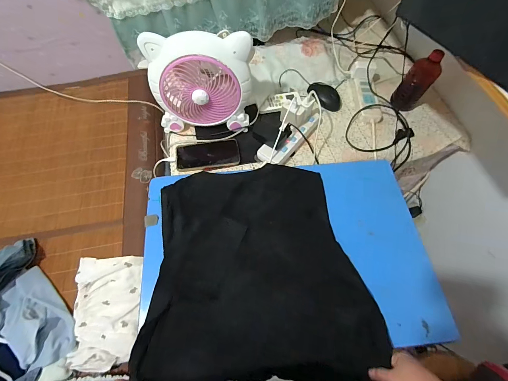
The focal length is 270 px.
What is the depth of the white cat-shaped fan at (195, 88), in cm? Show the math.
Edge pixels: (138, 47), (254, 47)
Actual size ~ 27.4 cm
Size in the image = 254 - 138 = 116 px
Depth = focal length * actual size / size in the image = 270 * 27.4 / 116 = 63.8 cm
